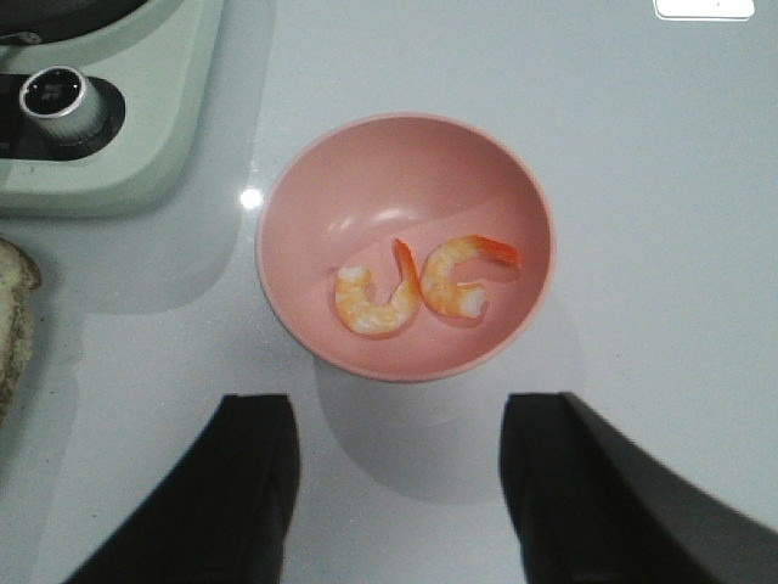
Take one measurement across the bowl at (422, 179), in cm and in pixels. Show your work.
Real size ~ 13.6 cm
Edge pixels: (257, 247), (553, 247)
Size in pixels = 553 - 257 = 296 px
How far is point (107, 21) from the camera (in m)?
0.325
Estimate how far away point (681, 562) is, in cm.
6.8
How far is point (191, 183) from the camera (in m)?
0.358
